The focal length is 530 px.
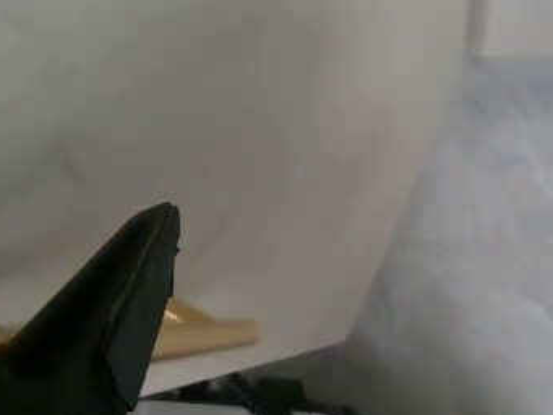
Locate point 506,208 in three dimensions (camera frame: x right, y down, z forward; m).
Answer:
(0.326, 0.001, 0.714)

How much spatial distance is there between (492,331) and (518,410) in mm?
108

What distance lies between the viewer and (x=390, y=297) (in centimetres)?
73.8

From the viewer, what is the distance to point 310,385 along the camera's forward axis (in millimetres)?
752

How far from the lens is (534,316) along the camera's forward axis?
669 mm

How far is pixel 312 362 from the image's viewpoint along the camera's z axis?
2.493ft

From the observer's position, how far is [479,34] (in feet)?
1.94

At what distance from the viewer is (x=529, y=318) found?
2.200ft

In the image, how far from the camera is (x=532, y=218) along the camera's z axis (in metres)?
0.70

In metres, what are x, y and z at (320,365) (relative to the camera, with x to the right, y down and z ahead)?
(0.065, 0.230, 0.753)

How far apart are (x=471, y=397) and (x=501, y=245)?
214mm

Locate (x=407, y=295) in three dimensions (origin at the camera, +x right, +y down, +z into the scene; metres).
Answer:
(0.187, 0.126, 0.730)

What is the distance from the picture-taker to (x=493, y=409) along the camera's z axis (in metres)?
0.66

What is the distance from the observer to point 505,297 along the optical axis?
687 millimetres
